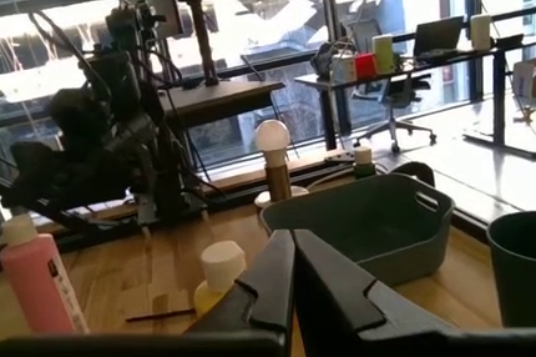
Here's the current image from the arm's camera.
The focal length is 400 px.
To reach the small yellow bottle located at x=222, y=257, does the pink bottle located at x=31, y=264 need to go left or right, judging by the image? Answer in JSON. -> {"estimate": "right"}
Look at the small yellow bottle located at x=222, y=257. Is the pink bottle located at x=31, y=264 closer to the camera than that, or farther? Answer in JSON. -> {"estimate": "farther"}
